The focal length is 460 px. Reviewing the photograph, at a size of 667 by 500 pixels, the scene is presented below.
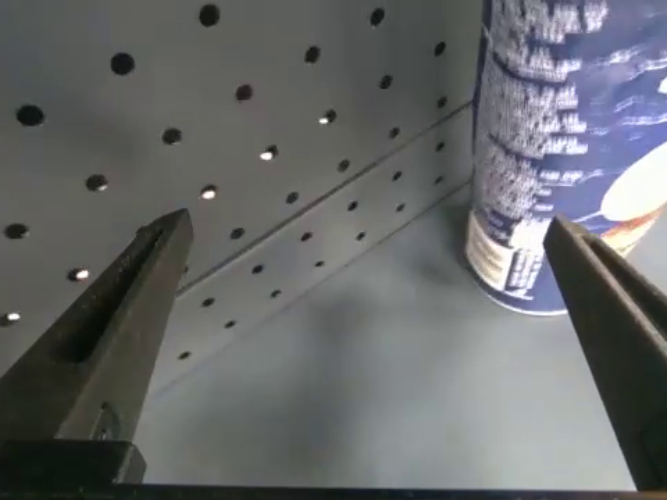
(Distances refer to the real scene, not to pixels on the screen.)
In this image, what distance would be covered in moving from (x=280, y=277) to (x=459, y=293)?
0.274ft

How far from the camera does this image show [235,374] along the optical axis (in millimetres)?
208

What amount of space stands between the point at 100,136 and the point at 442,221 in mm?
164

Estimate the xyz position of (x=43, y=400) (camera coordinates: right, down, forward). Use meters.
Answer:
(-0.046, 0.024, 0.070)

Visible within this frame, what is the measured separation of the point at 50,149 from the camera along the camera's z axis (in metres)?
0.120

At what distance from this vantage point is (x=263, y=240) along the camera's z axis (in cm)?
18.8

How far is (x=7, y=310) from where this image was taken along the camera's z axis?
0.469 ft

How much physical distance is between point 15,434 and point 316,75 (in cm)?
12.8

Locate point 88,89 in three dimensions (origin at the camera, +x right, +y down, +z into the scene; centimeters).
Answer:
(-6.3, -4.1, 11.6)

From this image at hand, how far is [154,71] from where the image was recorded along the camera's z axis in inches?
4.83

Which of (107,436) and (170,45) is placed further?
(170,45)

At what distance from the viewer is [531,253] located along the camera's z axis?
0.552 ft

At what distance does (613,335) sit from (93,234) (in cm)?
14.5

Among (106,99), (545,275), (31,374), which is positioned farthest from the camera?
(545,275)

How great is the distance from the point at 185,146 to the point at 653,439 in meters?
0.138

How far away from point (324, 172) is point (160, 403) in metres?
0.129

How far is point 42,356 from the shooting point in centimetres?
7.8

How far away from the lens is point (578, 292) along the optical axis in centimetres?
10.6

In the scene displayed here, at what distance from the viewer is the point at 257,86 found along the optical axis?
0.143 metres

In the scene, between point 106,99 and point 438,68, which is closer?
point 106,99

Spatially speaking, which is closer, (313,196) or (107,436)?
(107,436)

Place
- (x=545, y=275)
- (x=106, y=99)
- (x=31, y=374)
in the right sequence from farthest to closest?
(x=545, y=275) > (x=106, y=99) > (x=31, y=374)

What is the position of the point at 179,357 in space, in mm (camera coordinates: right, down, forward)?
(-70, 49, 205)
